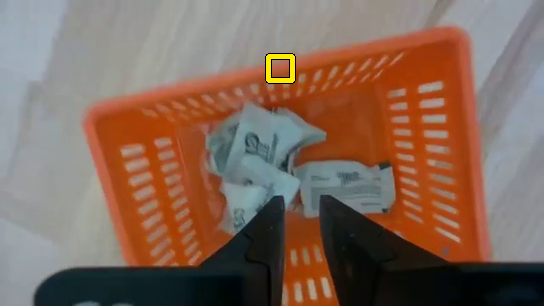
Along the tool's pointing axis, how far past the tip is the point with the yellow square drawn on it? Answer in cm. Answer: 1.5 centimeters
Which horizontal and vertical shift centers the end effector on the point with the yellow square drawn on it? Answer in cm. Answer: Left: 0.8 centimeters, then up: 5.1 centimeters
